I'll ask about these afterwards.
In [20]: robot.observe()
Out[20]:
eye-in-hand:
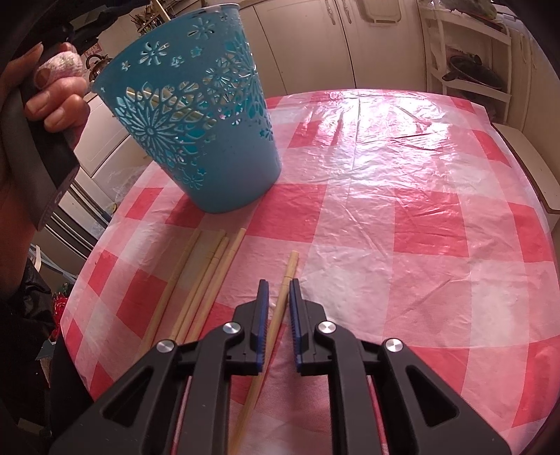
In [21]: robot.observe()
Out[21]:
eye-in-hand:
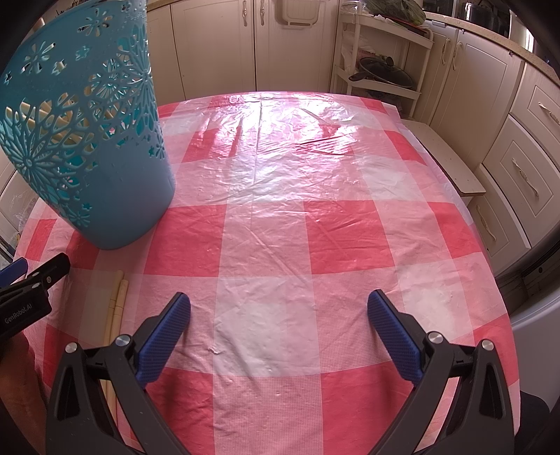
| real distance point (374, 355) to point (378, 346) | 6mm |
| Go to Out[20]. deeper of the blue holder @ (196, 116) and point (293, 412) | The blue holder @ (196, 116) |
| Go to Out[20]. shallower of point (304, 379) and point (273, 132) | Point (304, 379) |
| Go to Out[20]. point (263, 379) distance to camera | 100mm |
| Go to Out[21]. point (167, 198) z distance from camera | 148mm |
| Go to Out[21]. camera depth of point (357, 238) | 135mm |
